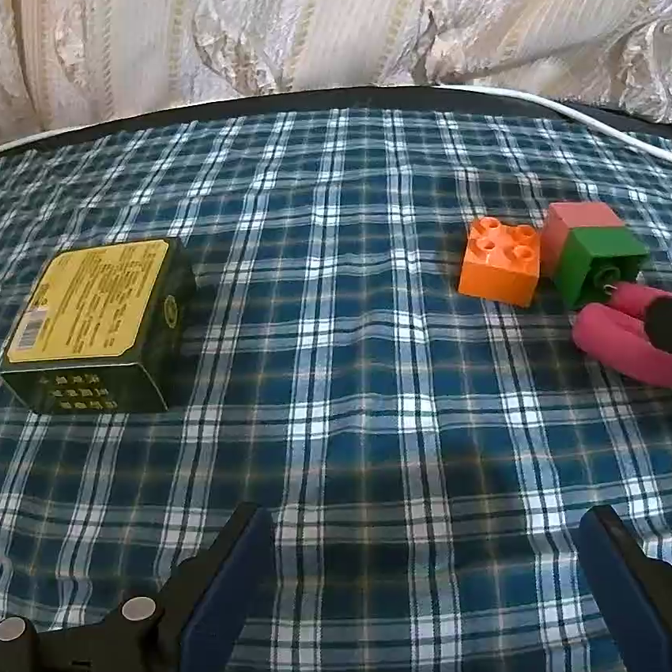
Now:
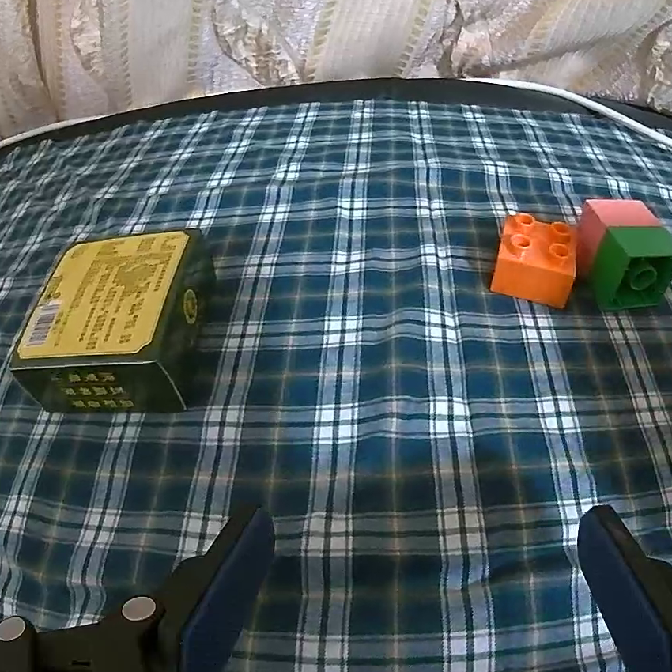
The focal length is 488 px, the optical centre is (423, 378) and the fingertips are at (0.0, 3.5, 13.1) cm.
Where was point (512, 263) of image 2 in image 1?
[478, 265]
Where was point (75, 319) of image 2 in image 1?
[61, 325]
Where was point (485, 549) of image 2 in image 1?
[450, 538]
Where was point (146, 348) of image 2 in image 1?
[129, 351]
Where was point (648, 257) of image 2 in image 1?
[611, 257]
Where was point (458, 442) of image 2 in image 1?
[424, 436]
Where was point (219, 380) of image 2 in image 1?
[198, 381]
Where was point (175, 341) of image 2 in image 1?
[156, 344]
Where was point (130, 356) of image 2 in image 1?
[114, 359]
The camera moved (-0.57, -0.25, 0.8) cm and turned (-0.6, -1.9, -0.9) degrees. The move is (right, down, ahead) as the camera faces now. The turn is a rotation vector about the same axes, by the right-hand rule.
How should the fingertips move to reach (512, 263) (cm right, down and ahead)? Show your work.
Match in image 1: (478, 265)
Lens distortion: too large to triangulate
Depth by eye ≈ 18.4 cm
Right of the camera ≈ 3.5 cm
Down from the camera ≈ -4.5 cm
Offset = (right, down, depth) - fingertips = (3.5, -4.5, 18.4) - (0.0, 3.5, 13.1) = (3.5, -8.0, 5.3) cm
Would the fingertips close on that exact spot? no
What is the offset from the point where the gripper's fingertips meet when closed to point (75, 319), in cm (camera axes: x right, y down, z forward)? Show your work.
Match in image 1: (61, 325)
Lens distortion: too large to triangulate
Depth by eye ≈ 13.6 cm
Right of the camera ≈ -12.0 cm
Down from the camera ≈ -2.0 cm
Offset = (right, down, depth) - fingertips = (-12.0, -2.0, 13.6) - (0.0, 3.5, 13.1) = (-12.0, -5.5, 0.5) cm
Would the fingertips close on that exact spot? no
